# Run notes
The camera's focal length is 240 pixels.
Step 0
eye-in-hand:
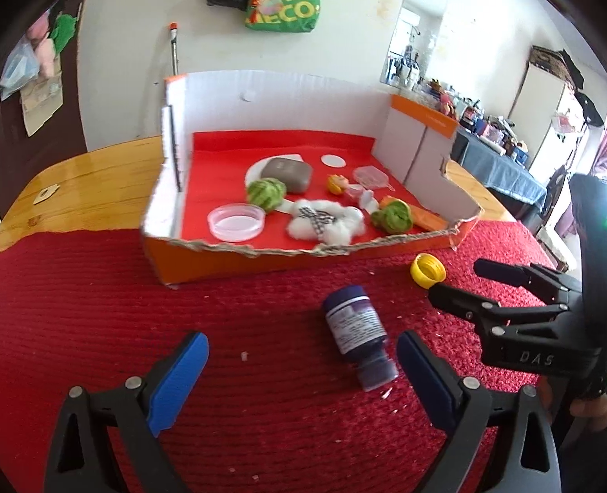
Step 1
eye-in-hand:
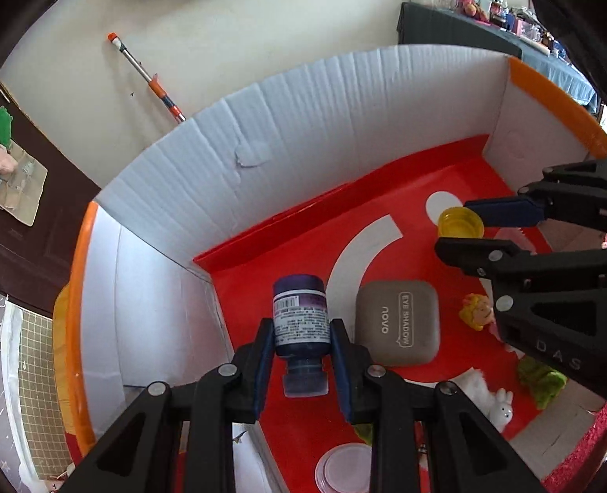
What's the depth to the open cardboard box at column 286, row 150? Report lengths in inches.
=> 4.7 in
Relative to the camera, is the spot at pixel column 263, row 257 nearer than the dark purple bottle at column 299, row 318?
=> no
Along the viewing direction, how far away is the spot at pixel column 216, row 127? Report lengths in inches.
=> 3.8 in
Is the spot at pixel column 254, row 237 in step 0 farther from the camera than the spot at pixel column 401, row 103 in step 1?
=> yes
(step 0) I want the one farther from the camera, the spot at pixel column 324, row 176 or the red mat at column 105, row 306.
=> the spot at pixel column 324, row 176
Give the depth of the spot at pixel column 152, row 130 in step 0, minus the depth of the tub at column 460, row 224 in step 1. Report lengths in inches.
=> 35.5 in
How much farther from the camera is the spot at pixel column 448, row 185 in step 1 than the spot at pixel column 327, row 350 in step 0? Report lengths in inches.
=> 1.3 in
